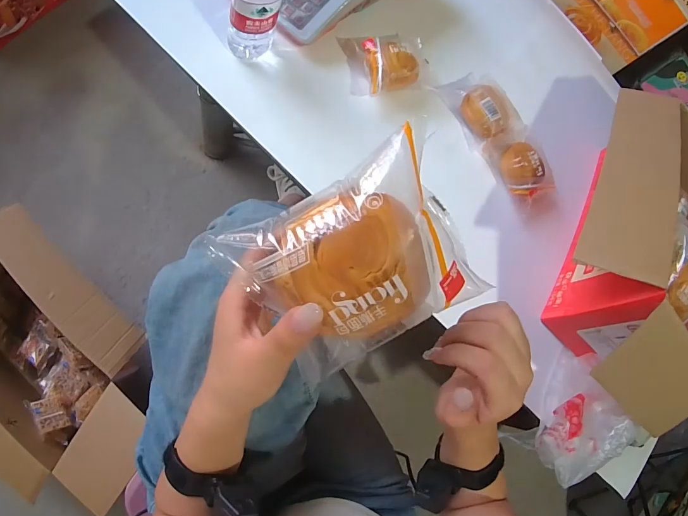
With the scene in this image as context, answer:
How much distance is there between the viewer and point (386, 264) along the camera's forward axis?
0.182 metres

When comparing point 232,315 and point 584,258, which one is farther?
point 584,258

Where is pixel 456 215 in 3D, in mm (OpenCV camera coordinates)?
(156, -57, 519)

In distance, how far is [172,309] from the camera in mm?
318

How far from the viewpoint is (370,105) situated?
50.6 cm

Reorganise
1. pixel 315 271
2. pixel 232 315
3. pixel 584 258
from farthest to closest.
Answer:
pixel 584 258
pixel 232 315
pixel 315 271

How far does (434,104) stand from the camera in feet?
1.771

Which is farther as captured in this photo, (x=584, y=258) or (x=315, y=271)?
(x=584, y=258)

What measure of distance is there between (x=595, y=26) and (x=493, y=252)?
0.997 m

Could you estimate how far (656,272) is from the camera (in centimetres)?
33.9

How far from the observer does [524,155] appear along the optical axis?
1.674 ft

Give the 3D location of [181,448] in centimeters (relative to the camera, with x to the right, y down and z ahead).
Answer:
(-12.2, 14.9, 25.4)

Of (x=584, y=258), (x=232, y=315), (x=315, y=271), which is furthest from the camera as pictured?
(x=584, y=258)

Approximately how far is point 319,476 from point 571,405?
33.7cm

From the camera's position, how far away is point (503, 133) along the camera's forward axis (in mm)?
527

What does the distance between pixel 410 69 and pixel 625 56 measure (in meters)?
0.998

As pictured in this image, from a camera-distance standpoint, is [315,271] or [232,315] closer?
[315,271]

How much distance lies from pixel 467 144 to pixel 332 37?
0.261 metres

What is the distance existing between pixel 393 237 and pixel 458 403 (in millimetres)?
103

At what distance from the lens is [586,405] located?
432mm

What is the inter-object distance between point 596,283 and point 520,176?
0.645 feet

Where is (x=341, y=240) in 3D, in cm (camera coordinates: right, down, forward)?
(-0.1, -0.8, 17.8)

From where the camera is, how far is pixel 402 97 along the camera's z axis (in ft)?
1.711
